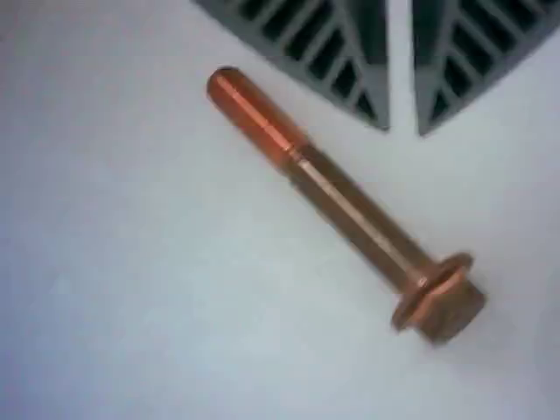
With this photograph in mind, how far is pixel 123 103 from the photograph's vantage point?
6.52 inches

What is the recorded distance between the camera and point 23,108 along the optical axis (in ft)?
0.52

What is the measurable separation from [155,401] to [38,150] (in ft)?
0.40

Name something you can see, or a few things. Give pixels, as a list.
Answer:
- copper-coloured bolt [350,220]

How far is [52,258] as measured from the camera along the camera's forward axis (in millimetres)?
168

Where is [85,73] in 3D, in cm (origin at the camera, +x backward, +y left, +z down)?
(-16.1, 7.5, -5.3)

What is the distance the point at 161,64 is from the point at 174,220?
67mm

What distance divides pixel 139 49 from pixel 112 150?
0.141 ft

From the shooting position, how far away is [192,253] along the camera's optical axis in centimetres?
18.0

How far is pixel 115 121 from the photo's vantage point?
16.5 centimetres

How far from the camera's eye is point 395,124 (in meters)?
0.20

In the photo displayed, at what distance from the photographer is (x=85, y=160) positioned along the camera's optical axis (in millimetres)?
164

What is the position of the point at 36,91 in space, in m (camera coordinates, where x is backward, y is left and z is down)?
(-0.158, 0.093, -0.045)

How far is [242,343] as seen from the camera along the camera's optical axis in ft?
0.63

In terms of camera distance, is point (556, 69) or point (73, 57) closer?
point (73, 57)

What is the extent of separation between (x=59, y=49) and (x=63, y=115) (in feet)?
0.09
